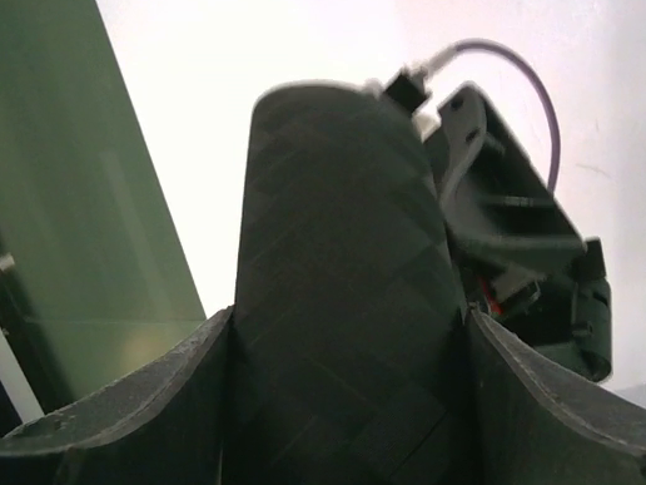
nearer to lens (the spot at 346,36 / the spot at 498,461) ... the spot at 498,461
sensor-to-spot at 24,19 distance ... 141.2 cm
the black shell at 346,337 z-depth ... 12.0 cm
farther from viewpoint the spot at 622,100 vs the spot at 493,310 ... the spot at 622,100
